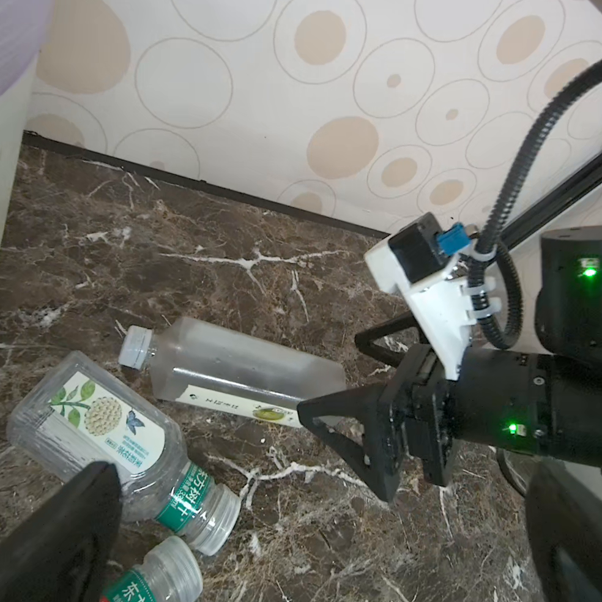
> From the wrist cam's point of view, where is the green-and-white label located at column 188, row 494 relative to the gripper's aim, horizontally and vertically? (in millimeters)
left by 90, down by 181
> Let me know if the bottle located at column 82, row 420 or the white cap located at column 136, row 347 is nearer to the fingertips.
bottle
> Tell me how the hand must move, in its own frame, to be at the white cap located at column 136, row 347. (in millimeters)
left by 144, down by 122, forward by 202
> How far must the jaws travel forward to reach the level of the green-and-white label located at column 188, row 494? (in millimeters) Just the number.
125
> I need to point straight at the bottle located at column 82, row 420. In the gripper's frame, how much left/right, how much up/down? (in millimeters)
left by 152, down by 121
